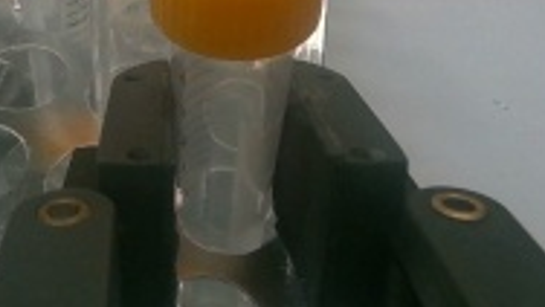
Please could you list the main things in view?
Black gripper jaws, a translucent tube, an orange cap, clear plastic-looking items, a pale grey surface

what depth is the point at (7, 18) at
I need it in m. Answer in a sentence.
The point at (7, 18) has a depth from the camera of 0.136 metres.

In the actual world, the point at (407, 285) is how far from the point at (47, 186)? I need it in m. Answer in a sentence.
The Euclidean distance from the point at (407, 285) to the point at (47, 186) measures 0.065 metres.

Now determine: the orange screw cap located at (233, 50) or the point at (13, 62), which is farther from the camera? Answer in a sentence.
For the orange screw cap located at (233, 50) versus the point at (13, 62), the deeper object is the point at (13, 62).

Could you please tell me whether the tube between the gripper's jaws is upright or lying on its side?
The tube is being held roughly upright.

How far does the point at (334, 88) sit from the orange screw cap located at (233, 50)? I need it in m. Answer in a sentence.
The distance separating the orange screw cap located at (233, 50) and the point at (334, 88) is roughly 0.031 metres.

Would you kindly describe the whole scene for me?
A dark gripper holds a translucent plastic tube with an orange cap between its two jaws. Behind it on the left is something clear and shiny with rounded outlines, and a plain pale grey surface fills the right side. The picture is somewhat blurry.

